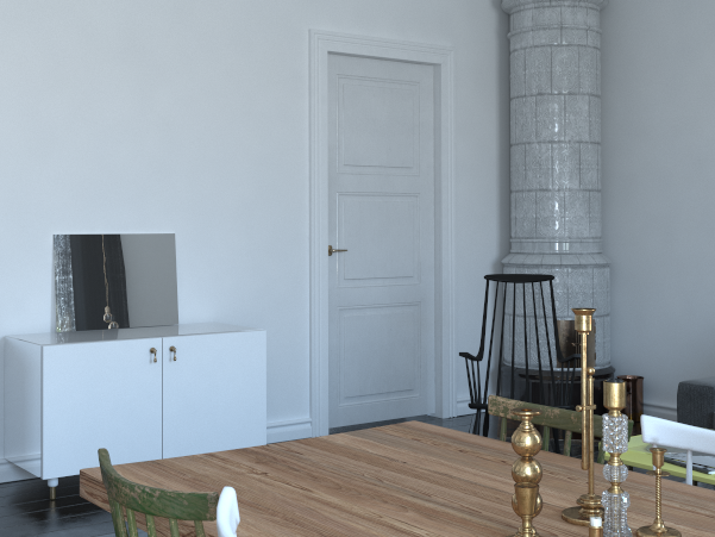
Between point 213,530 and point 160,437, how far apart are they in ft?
10.9

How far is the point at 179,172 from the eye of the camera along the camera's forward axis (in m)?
5.82

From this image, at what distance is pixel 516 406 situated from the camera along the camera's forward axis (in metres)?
2.79

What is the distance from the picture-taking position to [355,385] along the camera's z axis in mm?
6667

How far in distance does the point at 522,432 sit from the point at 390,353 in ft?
16.4

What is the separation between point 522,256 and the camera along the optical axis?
273 inches

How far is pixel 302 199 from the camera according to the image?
632cm

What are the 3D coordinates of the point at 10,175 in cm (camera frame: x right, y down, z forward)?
(-176, -47, 526)

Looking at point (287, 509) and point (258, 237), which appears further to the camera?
point (258, 237)

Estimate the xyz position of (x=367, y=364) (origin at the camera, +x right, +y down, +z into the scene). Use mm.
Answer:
(59, 610, 6718)

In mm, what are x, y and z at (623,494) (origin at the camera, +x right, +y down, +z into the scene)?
(449, 379, 1796)

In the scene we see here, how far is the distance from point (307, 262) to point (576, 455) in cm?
191

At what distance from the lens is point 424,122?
6.94 metres

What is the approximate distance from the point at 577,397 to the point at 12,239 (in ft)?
12.0

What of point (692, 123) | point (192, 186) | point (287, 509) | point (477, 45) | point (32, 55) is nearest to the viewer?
point (287, 509)

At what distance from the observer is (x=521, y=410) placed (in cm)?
189

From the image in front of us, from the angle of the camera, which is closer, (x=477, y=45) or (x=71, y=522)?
(x=71, y=522)

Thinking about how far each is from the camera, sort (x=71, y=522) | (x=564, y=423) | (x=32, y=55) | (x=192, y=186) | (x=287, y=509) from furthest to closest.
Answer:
(x=192, y=186)
(x=32, y=55)
(x=71, y=522)
(x=564, y=423)
(x=287, y=509)

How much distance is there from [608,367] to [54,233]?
12.2ft

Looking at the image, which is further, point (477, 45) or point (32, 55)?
point (477, 45)

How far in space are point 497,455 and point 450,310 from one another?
4.42 metres

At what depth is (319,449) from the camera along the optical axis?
8.87 feet

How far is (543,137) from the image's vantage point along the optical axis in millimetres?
6848
